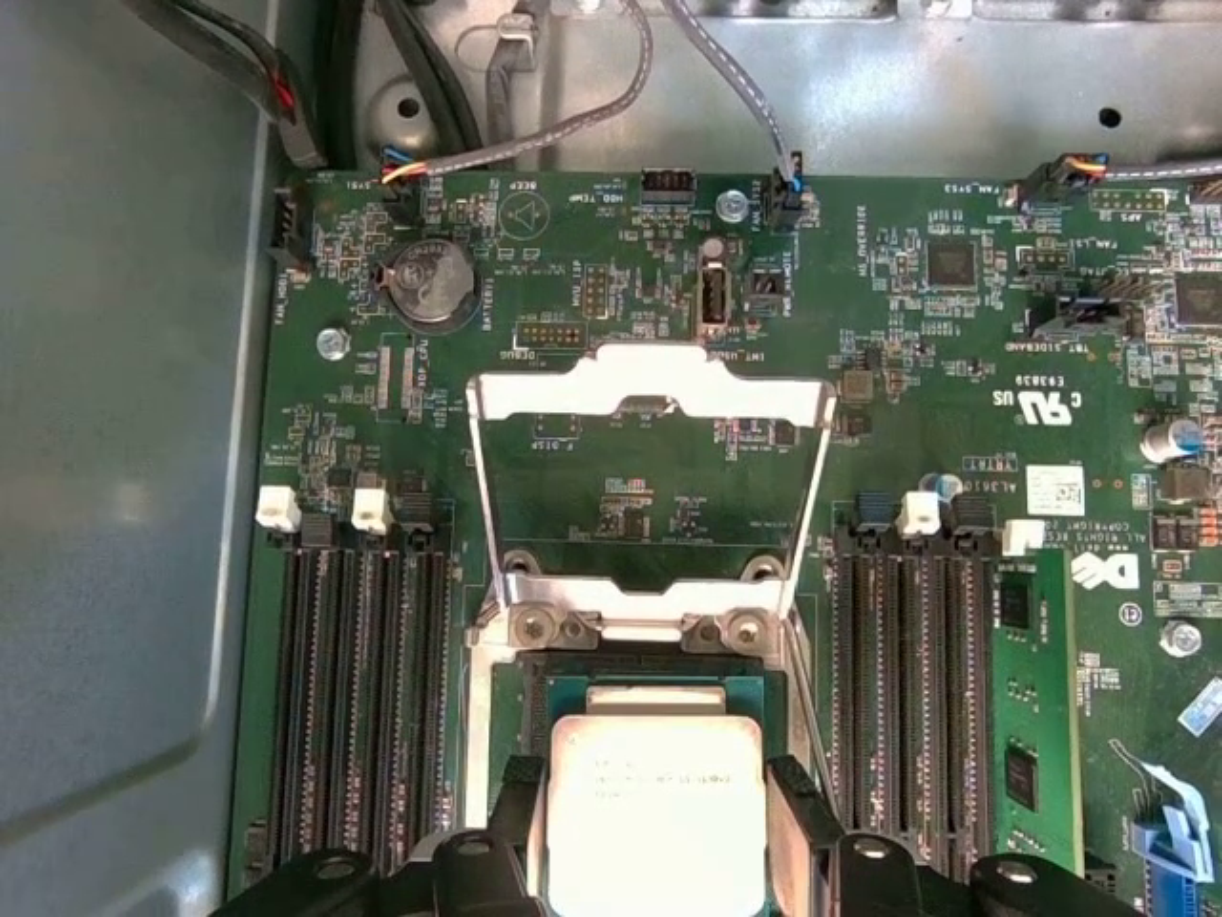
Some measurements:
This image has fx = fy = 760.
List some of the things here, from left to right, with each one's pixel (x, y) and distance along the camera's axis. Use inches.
1. black RAM slot: [281, 828], 6.5 in
2. silver screw: [333, 342], 7.1 in
3. black cable: [337, 142], 7.8 in
4. black RAM slot: [388, 847], 6.5 in
5. black RAM slot: [428, 564], 6.7 in
6. black cable: [453, 119], 7.7 in
7. metal CPU socket bracket: [526, 608], 6.5 in
8. grey braided cable: [598, 115], 6.5 in
9. silver screw: [732, 207], 7.1 in
10. black RAM slot: [846, 677], 6.5 in
11. silver screw: [867, 847], 4.0 in
12. black RAM slot: [890, 776], 6.4 in
13. black RAM slot: [934, 570], 6.5 in
14. black RAM slot: [953, 633], 6.4 in
15. black RAM slot: [980, 575], 6.4 in
16. green motherboard: [1009, 598], 6.1 in
17. silver screw: [1016, 872], 3.8 in
18. silver capacitor: [1179, 438], 6.4 in
19. silver screw: [1182, 639], 6.5 in

